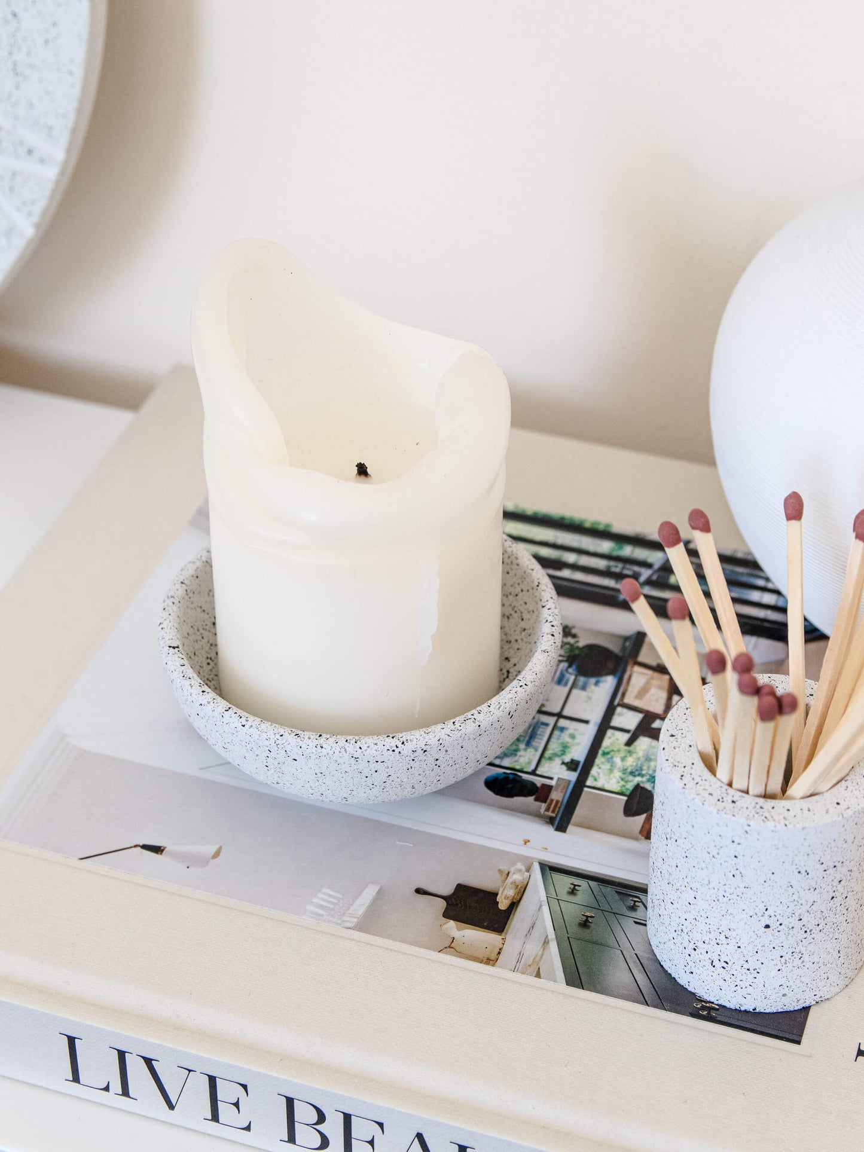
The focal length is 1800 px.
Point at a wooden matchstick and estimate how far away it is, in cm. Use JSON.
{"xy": [795, 612], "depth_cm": 40.0}
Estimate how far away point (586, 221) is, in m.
0.56
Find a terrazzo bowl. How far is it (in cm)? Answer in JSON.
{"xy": [363, 755], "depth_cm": 41.3}
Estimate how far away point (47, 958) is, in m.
0.41
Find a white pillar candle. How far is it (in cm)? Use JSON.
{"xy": [330, 530], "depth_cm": 39.5}
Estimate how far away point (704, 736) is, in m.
0.39
